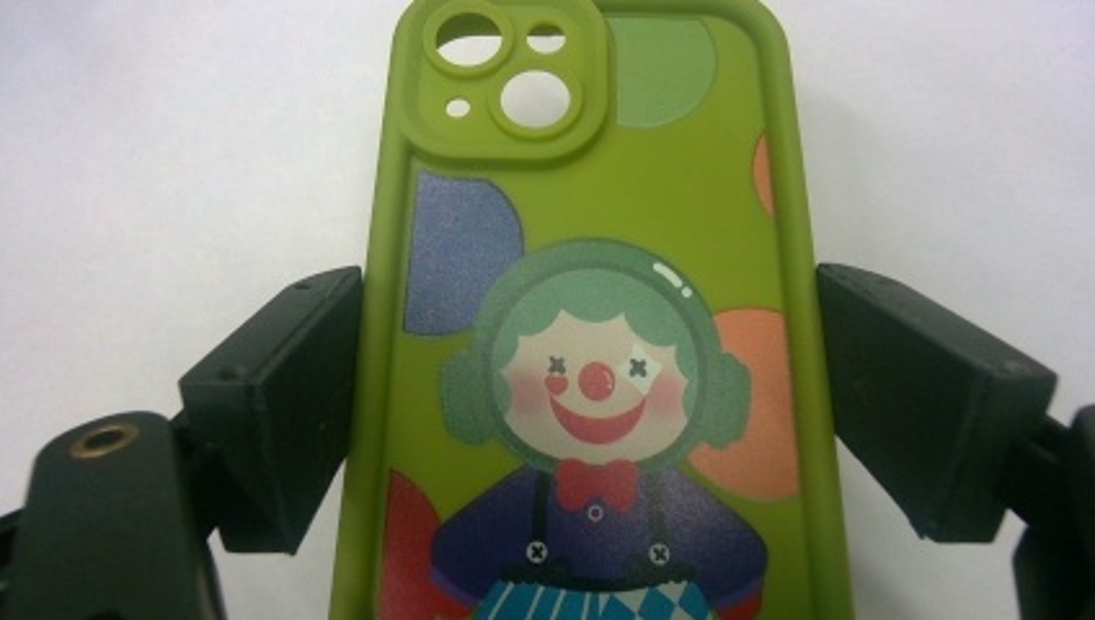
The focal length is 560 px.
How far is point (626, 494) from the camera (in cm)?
8.1
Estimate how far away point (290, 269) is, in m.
0.152
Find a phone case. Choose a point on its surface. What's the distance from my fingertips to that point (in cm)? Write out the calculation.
Where the fingertips would meet: pixel (591, 342), depth ≈ 11.2 cm
Phone case: pixel (590, 466), depth ≈ 8.2 cm
Ahead = object depth - fingertip depth = 8.2 - 11.2 = -3.0 cm
Right of the fingertips ≈ -0.2 cm
Down from the fingertips ≈ 1.6 cm
Total distance = √(ahead² + right² + down²) = √((-3.0)² + (-0.2)² + 1.6²) = 3.4 cm
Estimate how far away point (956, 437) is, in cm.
6.5
